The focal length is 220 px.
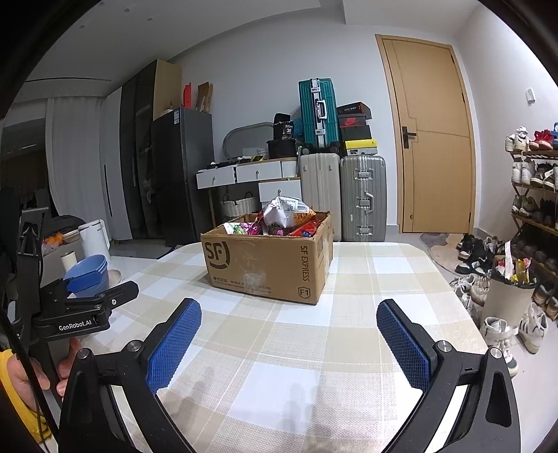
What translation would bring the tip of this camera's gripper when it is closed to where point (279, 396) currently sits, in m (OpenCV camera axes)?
(-0.011, 0.118, 0.044)

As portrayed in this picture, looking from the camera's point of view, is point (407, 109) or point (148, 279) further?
point (407, 109)

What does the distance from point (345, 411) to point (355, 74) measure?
2561 mm

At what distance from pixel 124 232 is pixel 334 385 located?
11.799 feet

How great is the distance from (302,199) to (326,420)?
1725 mm

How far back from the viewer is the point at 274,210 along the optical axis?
35.7 centimetres

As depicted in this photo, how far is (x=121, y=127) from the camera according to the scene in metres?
2.047

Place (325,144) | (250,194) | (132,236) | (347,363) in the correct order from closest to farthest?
(347,363) < (325,144) < (250,194) < (132,236)

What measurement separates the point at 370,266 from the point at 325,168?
4.542 ft

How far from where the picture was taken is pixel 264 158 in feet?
6.495

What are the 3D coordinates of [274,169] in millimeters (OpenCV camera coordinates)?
(-120, -621, 1766)

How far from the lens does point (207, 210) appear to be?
2264 mm

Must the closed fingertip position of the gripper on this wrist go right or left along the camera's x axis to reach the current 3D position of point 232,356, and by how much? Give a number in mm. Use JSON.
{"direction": "left", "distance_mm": 70}

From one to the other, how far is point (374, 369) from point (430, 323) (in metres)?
0.121

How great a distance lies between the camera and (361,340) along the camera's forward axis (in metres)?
0.239

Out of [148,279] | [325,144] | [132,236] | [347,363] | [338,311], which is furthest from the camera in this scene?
[132,236]

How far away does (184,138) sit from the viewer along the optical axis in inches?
73.63

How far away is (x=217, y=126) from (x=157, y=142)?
75.3cm

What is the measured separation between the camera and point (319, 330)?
268 mm

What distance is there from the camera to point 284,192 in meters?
1.816

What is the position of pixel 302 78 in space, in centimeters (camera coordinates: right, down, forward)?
(15.1, -177.4, 182.2)

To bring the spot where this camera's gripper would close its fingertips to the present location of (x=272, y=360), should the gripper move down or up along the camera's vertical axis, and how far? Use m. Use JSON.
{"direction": "down", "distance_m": 0.102}

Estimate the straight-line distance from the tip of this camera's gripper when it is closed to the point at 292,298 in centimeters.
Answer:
21.2

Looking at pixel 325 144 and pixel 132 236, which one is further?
pixel 132 236

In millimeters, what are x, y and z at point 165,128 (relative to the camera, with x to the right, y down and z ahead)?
(-1376, -1257, 1843)

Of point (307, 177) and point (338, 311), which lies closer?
point (338, 311)

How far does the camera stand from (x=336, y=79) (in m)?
1.753
